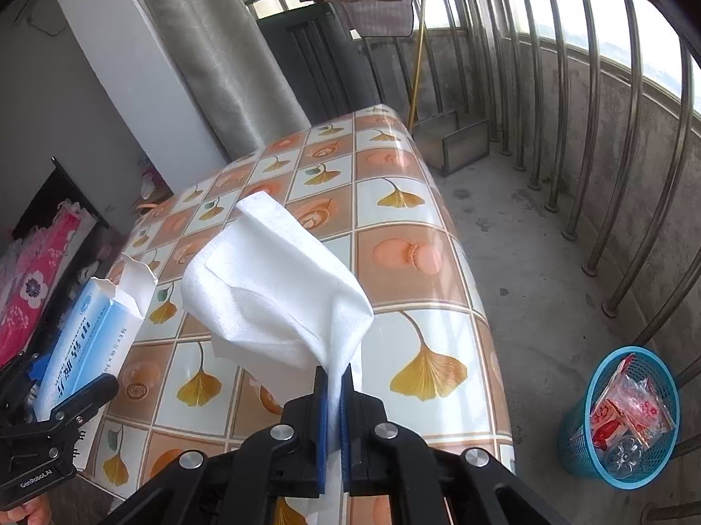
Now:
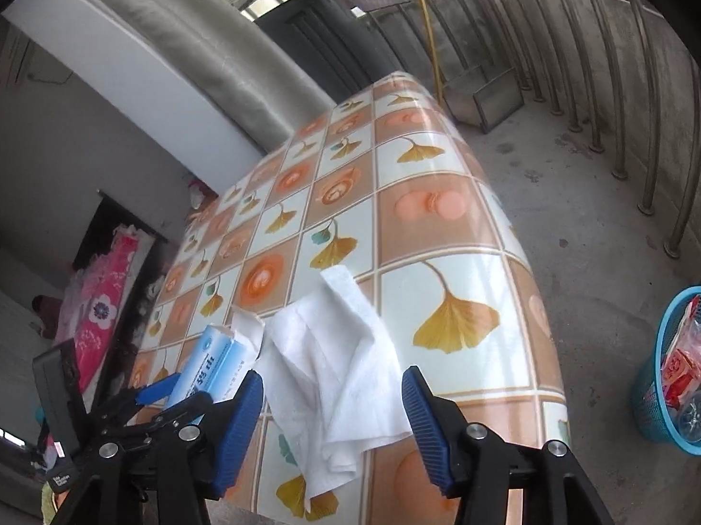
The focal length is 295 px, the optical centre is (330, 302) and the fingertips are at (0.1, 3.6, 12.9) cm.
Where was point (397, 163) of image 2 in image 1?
[377, 205]
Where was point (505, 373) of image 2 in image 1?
[470, 419]
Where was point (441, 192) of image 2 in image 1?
[420, 245]
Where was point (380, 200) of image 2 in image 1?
[359, 240]
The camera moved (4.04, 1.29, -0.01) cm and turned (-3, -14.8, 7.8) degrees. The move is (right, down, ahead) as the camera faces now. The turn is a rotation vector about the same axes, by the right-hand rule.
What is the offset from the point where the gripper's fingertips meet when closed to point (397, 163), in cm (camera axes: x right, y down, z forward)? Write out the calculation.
In image 1: (377, 205)
Lens distortion: too large to triangulate
Depth by eye: about 27.5 cm
Right of the camera: about 6.9 cm
Down from the camera: about -14.4 cm
From the fingertips = (right, down, depth) - fingertips = (6.9, -14.4, 27.5) - (0.1, 3.6, 12.9) = (6.8, -18.0, 14.6) cm
Would closing now pinch that exact spot? no
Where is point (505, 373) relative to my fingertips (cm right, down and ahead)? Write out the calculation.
In image 1: (470, 419)
Lens distortion: large, but it mostly cancels out here
Corrected for the turn = (470, 419) rotated by (3, 14.8, -7.8) degrees = (592, 393)
Disparity in x = 592 - 505 = 87 px
Pixels from centre = 592 - 330 = 262 px
Depth = (focal length * move right - pixels from centre * move ahead) / disparity = (295 * 4.04 - 262 * (-0.01)) / 87 = (1191.8 - (-2.62)) / 87 = 1194.42 / 87 = 13.7 cm
Right of the camera: about 9.6 cm
Down from the camera: about 3.9 cm
From the fingertips = (right, down, depth) - fingertips = (9.6, 3.9, 13.7) - (0.1, 3.6, 12.9) = (9.5, 0.3, 0.8) cm
Would closing now pinch that exact spot? no
